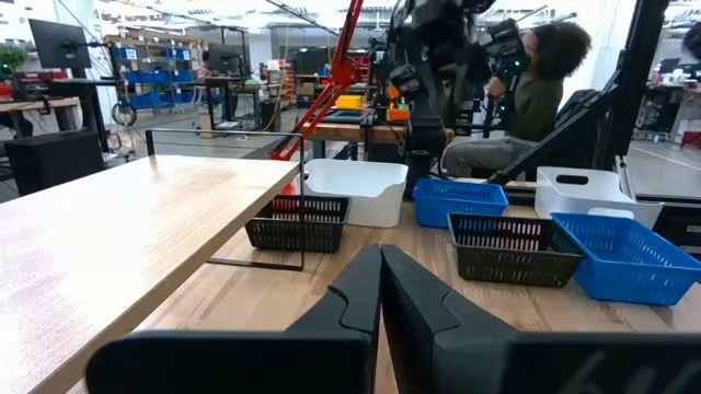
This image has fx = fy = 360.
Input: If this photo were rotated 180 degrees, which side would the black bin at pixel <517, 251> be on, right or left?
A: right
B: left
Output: B
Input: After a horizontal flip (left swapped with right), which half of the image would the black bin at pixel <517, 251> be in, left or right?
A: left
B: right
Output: A
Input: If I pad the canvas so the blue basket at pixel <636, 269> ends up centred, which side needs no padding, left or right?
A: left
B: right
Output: A
